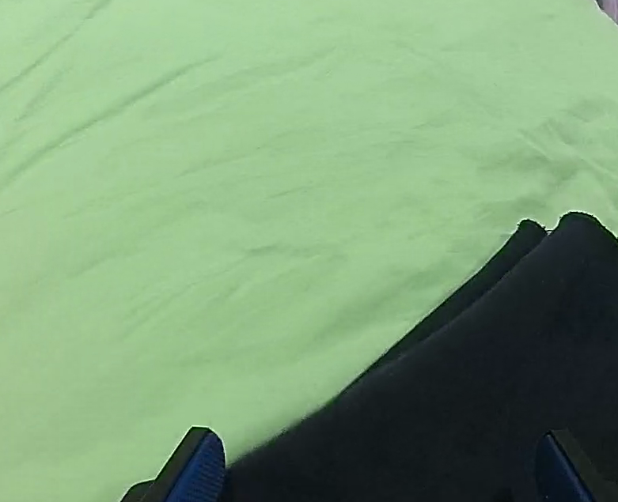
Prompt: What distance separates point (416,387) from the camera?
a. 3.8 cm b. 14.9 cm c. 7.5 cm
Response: b

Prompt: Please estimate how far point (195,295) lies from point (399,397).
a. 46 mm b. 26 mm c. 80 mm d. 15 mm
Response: c

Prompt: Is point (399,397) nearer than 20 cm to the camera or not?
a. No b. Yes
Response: b

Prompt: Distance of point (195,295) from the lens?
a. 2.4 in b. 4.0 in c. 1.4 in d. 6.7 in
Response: d

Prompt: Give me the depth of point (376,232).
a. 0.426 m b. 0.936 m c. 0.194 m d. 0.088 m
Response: c

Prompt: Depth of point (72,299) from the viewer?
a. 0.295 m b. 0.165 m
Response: b

